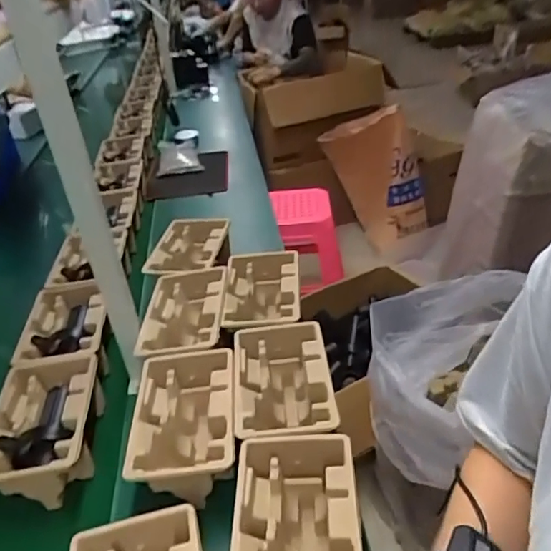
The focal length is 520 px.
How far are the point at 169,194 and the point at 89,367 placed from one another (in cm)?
78.6

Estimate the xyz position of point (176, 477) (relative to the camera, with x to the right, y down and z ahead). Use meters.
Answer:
(-0.129, 0.264, 0.682)

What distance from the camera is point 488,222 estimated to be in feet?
4.16

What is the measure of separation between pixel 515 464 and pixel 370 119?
1.90 m

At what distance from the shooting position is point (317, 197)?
6.704ft

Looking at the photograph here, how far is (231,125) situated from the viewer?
201.1cm

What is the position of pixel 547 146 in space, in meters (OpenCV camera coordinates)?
(0.588, -0.280, 1.134)

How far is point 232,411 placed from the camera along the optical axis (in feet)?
2.41

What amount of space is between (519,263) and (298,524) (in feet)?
2.85

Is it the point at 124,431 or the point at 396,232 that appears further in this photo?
the point at 396,232

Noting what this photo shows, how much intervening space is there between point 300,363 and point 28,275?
98.6cm

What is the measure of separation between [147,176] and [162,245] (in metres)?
0.48

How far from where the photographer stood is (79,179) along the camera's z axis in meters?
0.70

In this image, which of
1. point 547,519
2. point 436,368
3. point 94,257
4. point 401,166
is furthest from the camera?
point 401,166

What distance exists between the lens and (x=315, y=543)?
674 mm

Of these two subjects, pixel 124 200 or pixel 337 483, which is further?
pixel 124 200

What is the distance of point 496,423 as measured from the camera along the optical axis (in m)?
0.40

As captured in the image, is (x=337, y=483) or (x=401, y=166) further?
(x=401, y=166)

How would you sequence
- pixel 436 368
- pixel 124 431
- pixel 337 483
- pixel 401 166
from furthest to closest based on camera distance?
pixel 401 166
pixel 436 368
pixel 124 431
pixel 337 483

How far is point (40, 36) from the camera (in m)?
0.62

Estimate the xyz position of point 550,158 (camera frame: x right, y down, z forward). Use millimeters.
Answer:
(610, -260, 1161)

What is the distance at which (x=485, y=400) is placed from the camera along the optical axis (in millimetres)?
404

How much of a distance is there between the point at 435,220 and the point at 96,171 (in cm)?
153.7
